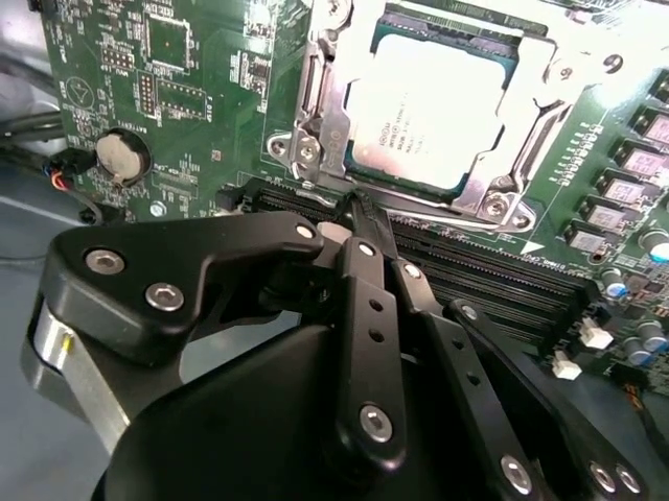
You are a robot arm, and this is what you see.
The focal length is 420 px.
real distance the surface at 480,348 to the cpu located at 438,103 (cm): 7.5
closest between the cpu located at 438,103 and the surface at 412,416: surface at 412,416
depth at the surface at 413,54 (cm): 12.3
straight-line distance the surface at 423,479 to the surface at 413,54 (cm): 11.1
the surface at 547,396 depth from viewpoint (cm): 9.6
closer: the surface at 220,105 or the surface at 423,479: surface at 423,479
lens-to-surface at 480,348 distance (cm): 11.0
